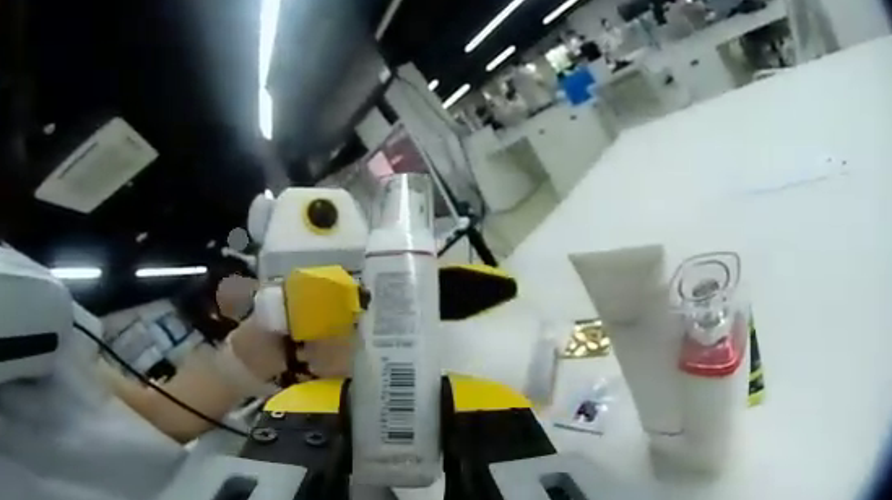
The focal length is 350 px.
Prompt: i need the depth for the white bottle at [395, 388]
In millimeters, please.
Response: 96mm or so.

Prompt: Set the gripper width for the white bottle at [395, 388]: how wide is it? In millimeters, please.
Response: Probably around 24mm.

